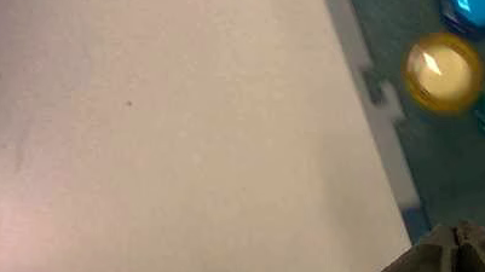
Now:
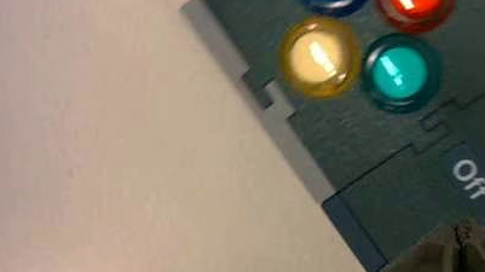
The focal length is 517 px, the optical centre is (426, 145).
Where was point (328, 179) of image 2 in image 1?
[416, 190]
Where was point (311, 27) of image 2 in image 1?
[441, 41]
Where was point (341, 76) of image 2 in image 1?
[457, 95]
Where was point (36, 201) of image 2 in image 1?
[86, 121]
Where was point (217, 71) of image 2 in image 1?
[303, 45]
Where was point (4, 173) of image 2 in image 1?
[61, 86]
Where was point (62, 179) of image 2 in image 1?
[118, 107]
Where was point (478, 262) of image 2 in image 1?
on the gripper
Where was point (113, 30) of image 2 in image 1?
out of view
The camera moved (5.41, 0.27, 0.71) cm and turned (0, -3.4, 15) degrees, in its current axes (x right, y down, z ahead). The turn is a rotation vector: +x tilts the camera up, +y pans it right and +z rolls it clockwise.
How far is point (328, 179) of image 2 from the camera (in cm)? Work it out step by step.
In image 1: (416, 190)
Lens distortion: small
Without the rotation = (416, 190) rotated by (0, 3.4, -15) degrees = (458, 187)
Shift in x = 458 − 328 = 130 px
Pixels from centre = 458 − 426 = 32 px
Depth = (focal length × move right − pixels from centre × move ahead) ÷ shift = (517 × 5.41 − 32 × 0.71) ÷ 130 = (2796.97 − 22.72) ÷ 130 = 2774.25 ÷ 130 = 21.3 cm
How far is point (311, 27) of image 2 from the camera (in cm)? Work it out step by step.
In image 1: (441, 41)
Lens distortion: small
Without the rotation = (441, 41) rotated by (0, 3.4, -15) degrees = (444, 36)
Shift in x = 444 − 311 = 133 px
Pixels from centre = 444 − 426 = 18 px
Depth = (focal length × move right − pixels from centre × move ahead) ÷ shift = (517 × 5.41 − 18 × 0.71) ÷ 133 = (2796.97 − 12.78) ÷ 133 = 2784.19 ÷ 133 = 20.9 cm
